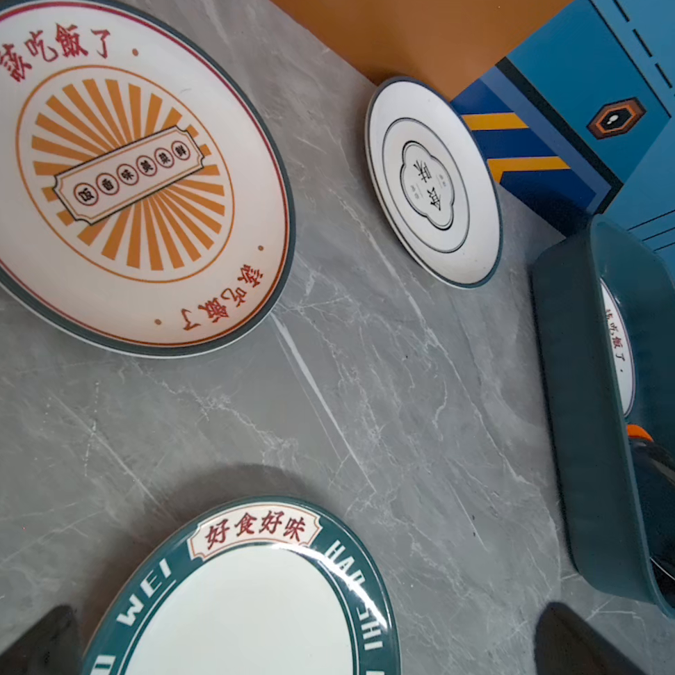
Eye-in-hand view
1. Left of the end effector or right of it, where's the cream plate at (107, 169)?
Left.
2. Give me the depth of the cream plate at (107, 169).
240 millimeters.
3. Need the vertical delta between the gripper's pointing axis and the cream plate at (107, 169) in end-effector coordinates.
64 millimeters up.
